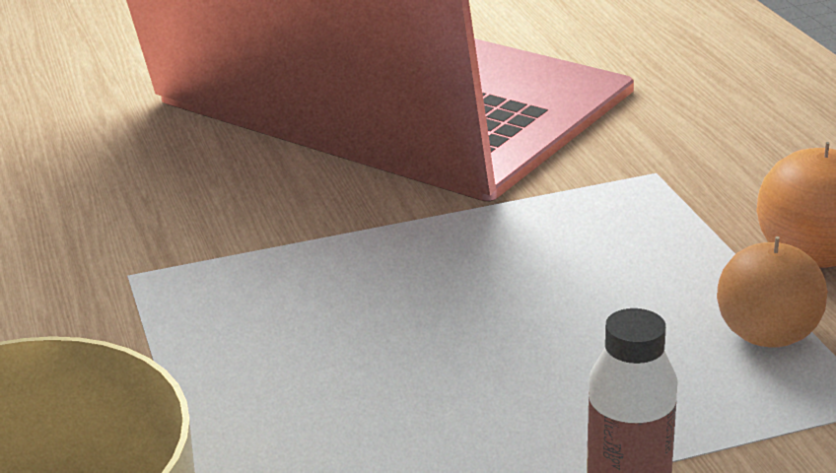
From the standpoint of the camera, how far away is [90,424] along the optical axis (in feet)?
2.691

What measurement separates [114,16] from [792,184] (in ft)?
2.315

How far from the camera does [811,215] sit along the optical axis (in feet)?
3.157

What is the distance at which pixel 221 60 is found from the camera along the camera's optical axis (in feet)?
3.836

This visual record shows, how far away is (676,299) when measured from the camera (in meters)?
0.978

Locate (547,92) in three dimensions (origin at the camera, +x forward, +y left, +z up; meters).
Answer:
(1.218, -0.103, 0.115)

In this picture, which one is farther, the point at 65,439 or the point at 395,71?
the point at 395,71

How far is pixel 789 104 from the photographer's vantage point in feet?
3.978

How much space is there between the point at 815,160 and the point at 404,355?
0.292 metres

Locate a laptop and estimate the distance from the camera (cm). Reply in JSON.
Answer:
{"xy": [375, 84], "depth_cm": 108.2}

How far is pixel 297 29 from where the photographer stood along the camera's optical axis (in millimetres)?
1094

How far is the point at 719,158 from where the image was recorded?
1140 millimetres

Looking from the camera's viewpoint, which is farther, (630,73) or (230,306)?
(630,73)

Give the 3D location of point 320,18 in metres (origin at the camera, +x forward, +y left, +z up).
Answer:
(1.072, 0.068, 0.153)

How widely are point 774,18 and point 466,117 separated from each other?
43.7 cm

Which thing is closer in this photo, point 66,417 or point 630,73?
point 66,417

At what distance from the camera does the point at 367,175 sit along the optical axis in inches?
44.72

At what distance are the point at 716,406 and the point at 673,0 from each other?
0.614 metres
